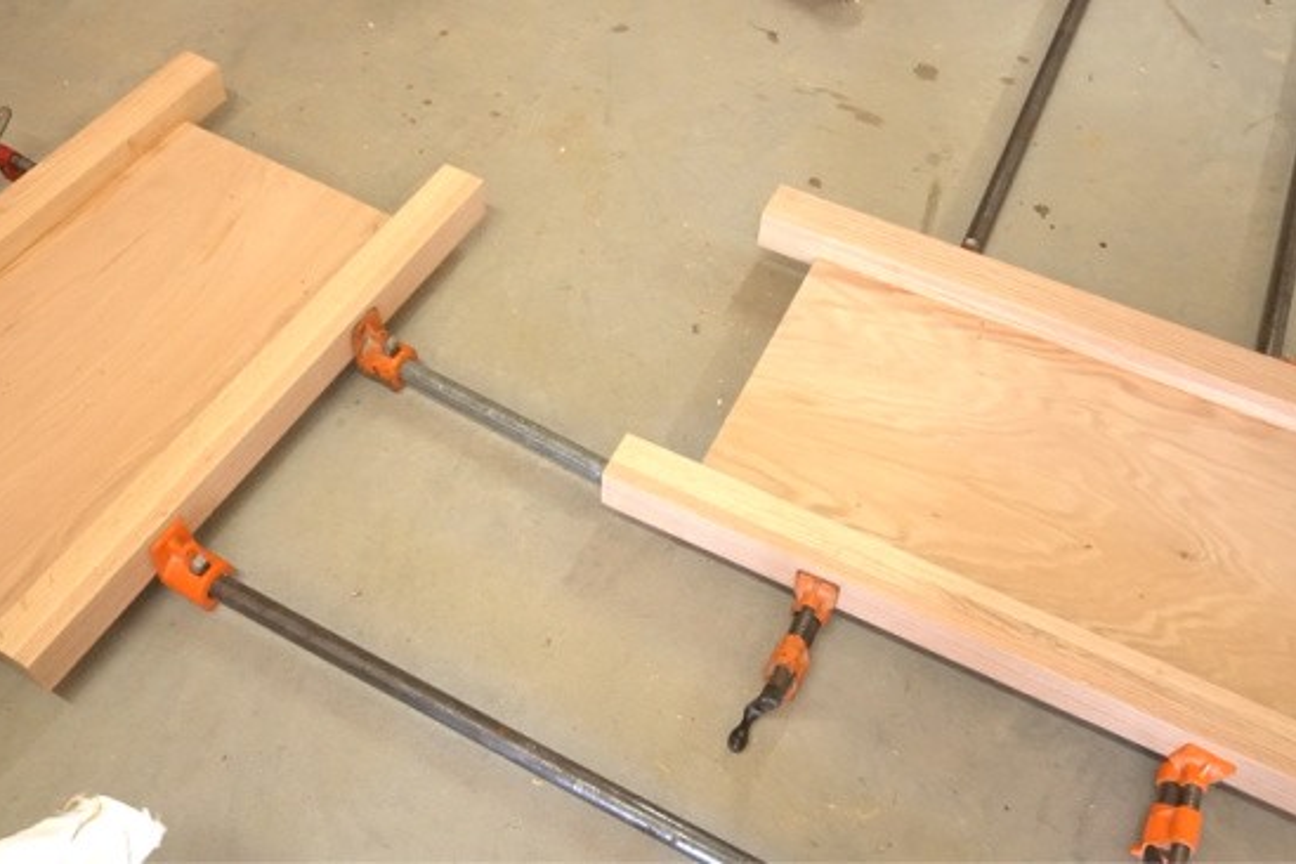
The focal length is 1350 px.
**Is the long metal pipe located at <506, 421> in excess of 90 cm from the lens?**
Yes

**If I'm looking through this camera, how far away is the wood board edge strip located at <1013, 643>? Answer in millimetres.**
1064 mm

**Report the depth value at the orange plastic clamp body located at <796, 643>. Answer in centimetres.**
109.1 cm

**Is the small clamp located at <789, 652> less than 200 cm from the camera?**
Yes

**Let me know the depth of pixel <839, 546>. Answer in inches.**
43.6 in

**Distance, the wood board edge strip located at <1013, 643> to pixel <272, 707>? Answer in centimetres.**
61.1 cm

